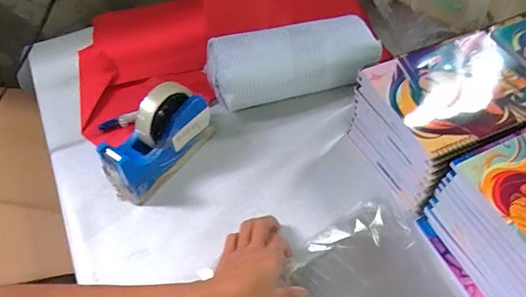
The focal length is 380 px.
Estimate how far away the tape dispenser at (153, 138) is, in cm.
50.8
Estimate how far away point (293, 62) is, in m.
0.56
